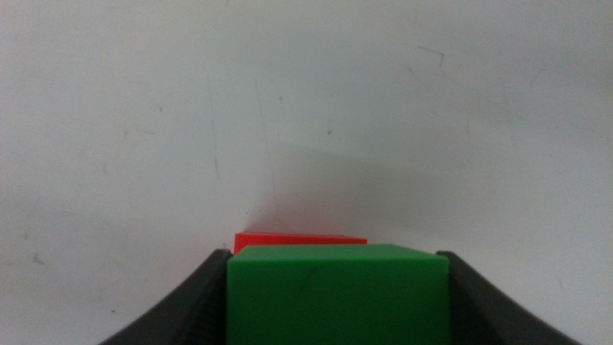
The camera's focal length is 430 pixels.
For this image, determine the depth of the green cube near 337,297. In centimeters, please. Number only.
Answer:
10.7
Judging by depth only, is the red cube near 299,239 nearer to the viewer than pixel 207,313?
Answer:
nope
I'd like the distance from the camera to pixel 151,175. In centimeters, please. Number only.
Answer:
20.2
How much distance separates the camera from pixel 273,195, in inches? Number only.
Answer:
8.2
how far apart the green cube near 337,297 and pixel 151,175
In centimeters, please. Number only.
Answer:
12.7
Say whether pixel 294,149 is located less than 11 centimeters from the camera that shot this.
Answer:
nope
